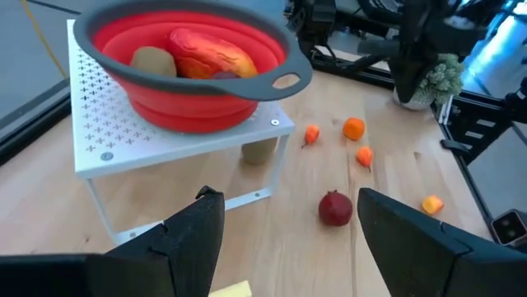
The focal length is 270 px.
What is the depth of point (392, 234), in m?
0.082
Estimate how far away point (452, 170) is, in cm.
51.7
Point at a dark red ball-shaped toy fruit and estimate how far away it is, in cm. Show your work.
Pixel: (335, 206)
Edges: (335, 190), (335, 225)
Span in the image = 225 - 190 = 35 px
Real span ≈ 4.8 cm
Depth = focal length × real span / span in the image = 270 × 4.8 / 35 = 37.0 cm
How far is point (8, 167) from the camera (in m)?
0.358
